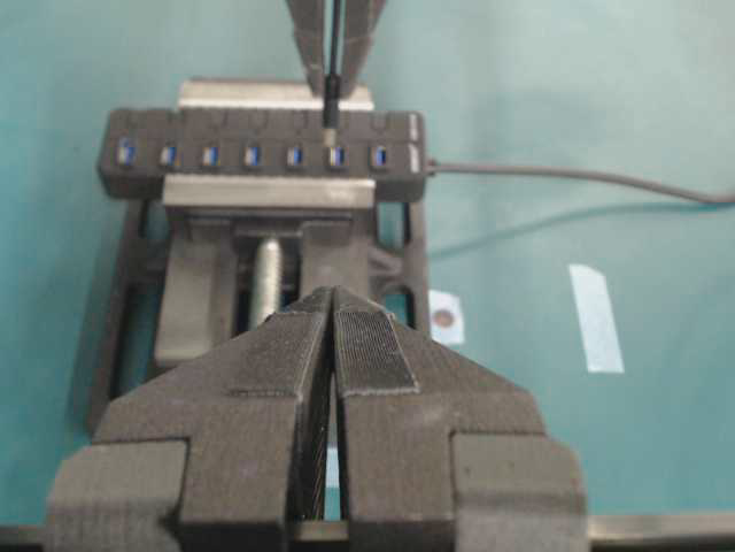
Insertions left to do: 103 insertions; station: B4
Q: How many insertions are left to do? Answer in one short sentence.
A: There are 103 insertions left to do.
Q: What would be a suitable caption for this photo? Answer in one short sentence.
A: A USB hub held in a vise on a teal surface, with robot grippers nearby.
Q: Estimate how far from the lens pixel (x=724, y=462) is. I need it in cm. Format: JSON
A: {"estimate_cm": 32.8}
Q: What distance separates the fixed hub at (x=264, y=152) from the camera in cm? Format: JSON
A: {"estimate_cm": 33.3}
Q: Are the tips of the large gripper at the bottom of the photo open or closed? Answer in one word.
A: Closed
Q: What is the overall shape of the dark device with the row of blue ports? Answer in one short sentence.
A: It is a long, narrow rectangular bar.
